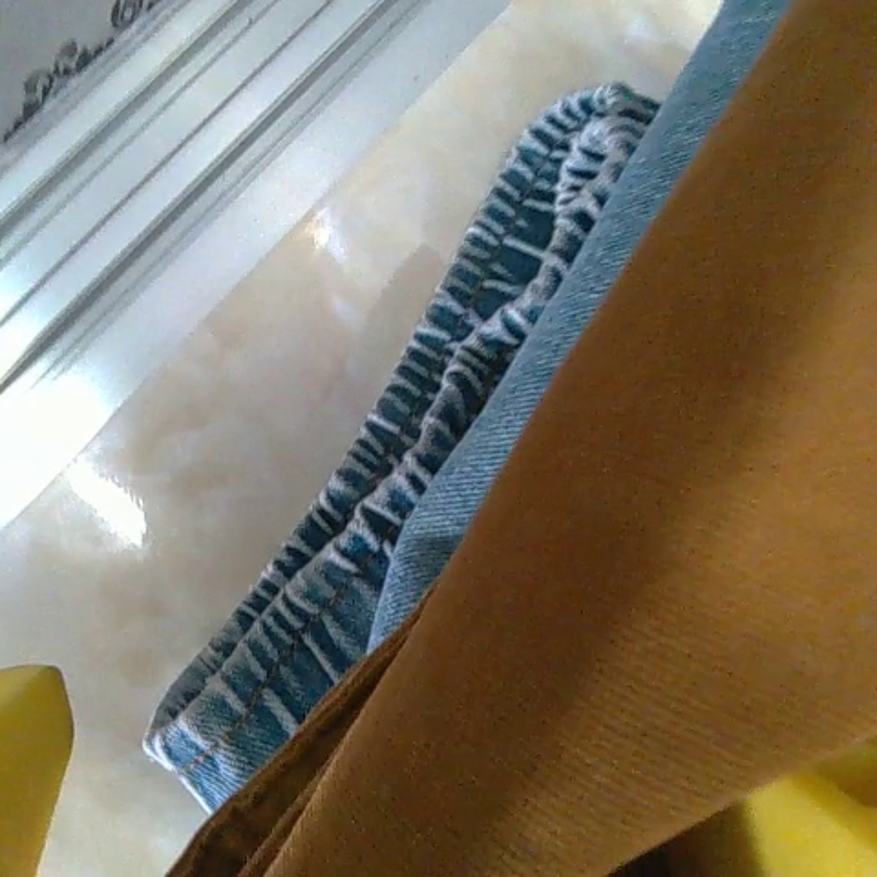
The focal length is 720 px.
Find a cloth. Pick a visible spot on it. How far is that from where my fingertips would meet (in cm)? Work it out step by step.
Where the fingertips would meet: at (355, 706), depth: about 9.4 cm
Cloth: at (298, 631), depth: about 14.7 cm
Forward = object depth - fingertip depth = 14.7 - 9.4 = 5.3 cm
Right of the fingertips: about -1.1 cm
Down from the fingertips: about 0.4 cm
Distance = sqrt(forward^2 + right^2 + down^2) = sqrt(5.3^2 + (-1.1)^2 + 0.4^2) = 5.4 cm
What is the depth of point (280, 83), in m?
0.188
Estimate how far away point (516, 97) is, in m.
0.190
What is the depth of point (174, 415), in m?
0.169
